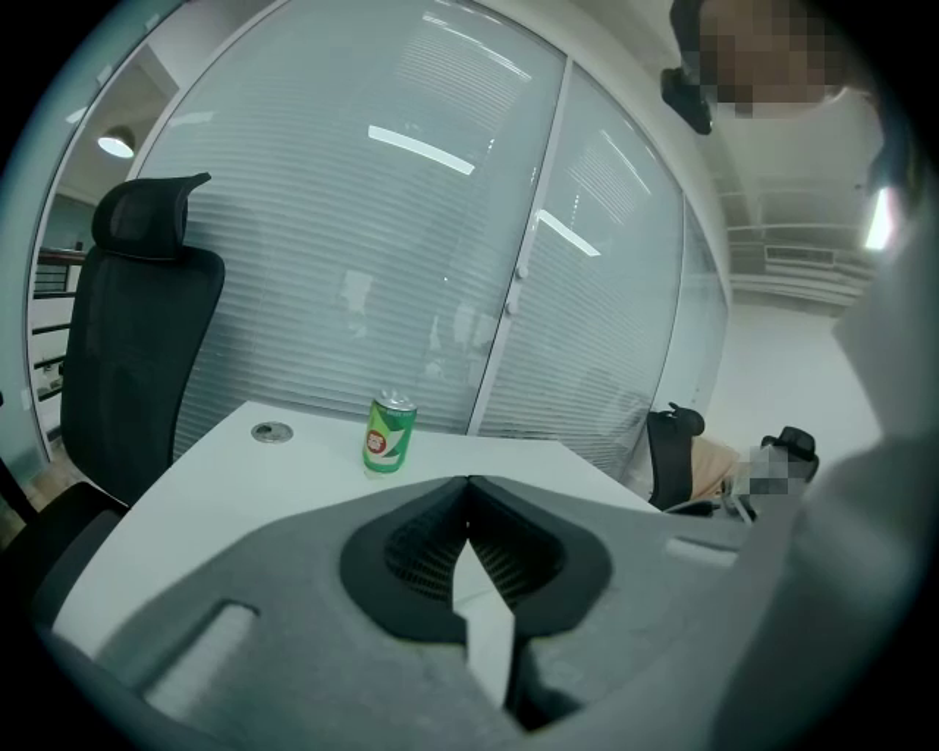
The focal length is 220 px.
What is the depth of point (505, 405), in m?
0.612
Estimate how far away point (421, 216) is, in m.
0.419
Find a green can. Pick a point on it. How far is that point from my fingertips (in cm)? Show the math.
Where the fingertips would meet: at (484, 473), depth ≈ 11.0 cm
Green can: at (392, 412), depth ≈ 27.5 cm
Forward = object depth - fingertip depth = 27.5 - 11.0 = 16.5 cm
Right of the fingertips ≈ -10.7 cm
Down from the fingertips ≈ -0.1 cm
Straight-line distance = sqrt(forward^2 + right^2 + down^2) = sqrt(16.5^2 + (-10.7)^2 + (-0.1)^2) = 19.7 cm
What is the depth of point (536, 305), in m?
0.576
